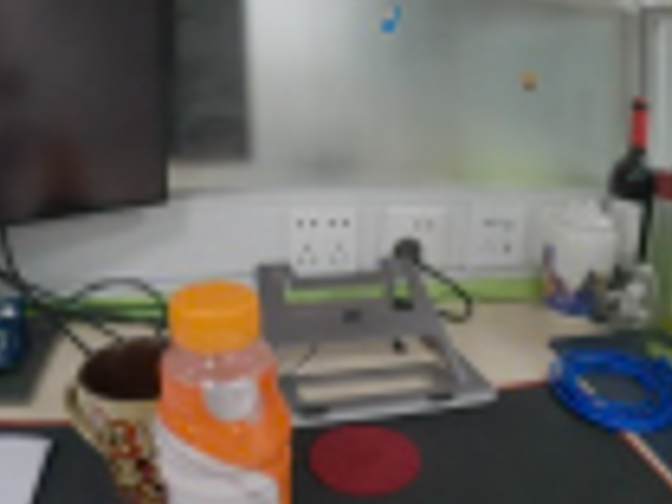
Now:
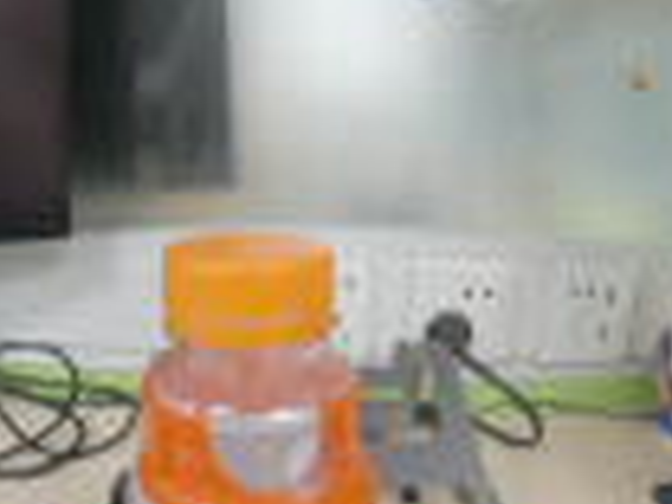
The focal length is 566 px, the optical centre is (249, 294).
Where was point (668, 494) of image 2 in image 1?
[559, 345]
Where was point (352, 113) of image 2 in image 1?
[340, 113]
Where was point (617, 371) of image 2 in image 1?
[517, 272]
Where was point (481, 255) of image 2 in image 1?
[424, 200]
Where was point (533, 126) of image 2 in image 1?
[455, 116]
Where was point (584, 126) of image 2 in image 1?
[490, 114]
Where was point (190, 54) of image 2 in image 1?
[232, 74]
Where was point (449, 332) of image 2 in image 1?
[408, 251]
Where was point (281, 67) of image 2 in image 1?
[293, 83]
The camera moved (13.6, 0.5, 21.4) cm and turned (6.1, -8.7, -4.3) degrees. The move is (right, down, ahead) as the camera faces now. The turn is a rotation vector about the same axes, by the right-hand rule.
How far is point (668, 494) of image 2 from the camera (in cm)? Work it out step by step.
In image 1: (559, 345)
Lens distortion: too large to triangulate
Depth by eye ≈ 29.1 cm
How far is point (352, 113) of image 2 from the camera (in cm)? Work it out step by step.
In image 1: (340, 113)
Lens distortion: too large to triangulate
Depth by eye ≈ 40.8 cm
